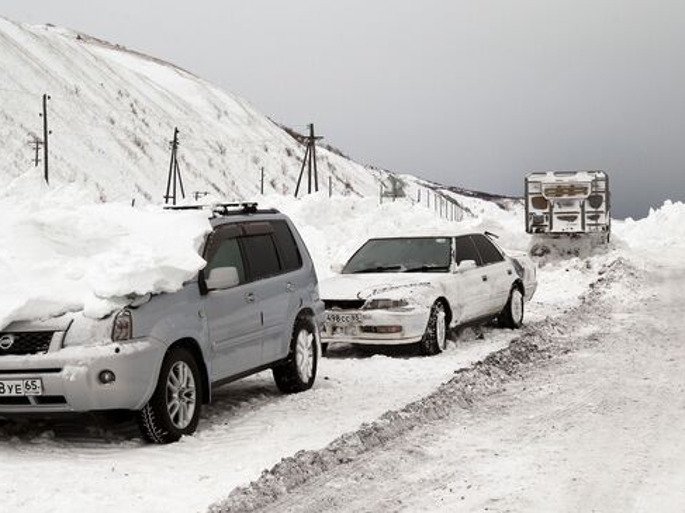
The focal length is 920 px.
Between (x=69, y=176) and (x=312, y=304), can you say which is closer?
(x=312, y=304)

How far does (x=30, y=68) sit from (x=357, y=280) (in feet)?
150

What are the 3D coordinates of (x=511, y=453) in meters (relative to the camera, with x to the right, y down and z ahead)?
(1.18, 1.38, 6.41)

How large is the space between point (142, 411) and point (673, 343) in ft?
25.6

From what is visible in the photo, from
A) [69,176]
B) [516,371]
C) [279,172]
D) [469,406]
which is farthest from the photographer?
[279,172]

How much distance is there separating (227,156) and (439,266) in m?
55.4

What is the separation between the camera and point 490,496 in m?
5.36

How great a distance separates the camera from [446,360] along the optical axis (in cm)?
1081

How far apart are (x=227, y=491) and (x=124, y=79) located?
6529 centimetres

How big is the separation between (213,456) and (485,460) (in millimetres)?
1914

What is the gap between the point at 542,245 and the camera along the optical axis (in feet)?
97.5

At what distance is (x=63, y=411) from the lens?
6519 mm

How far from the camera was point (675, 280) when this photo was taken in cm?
2193

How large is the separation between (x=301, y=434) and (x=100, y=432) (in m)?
1.62

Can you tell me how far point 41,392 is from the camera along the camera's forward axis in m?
6.45

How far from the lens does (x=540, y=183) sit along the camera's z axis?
96.5ft

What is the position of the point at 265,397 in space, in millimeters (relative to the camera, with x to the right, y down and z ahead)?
(-749, 1363, 8908)

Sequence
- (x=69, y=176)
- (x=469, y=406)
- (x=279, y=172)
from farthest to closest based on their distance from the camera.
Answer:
(x=279, y=172)
(x=69, y=176)
(x=469, y=406)

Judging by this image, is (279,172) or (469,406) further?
(279,172)

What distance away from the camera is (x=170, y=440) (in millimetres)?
6868

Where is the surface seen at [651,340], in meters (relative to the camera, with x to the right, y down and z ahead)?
(4.16, 1.13, 12.24)

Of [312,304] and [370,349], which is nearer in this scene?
[312,304]

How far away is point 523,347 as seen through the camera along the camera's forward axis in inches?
454
